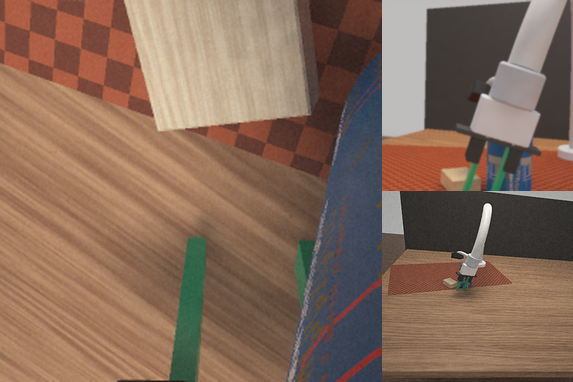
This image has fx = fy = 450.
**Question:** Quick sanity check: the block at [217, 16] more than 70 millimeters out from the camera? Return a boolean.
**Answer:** true

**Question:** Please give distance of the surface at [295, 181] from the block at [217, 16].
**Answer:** 60 millimeters

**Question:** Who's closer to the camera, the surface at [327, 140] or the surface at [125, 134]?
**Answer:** the surface at [327, 140]

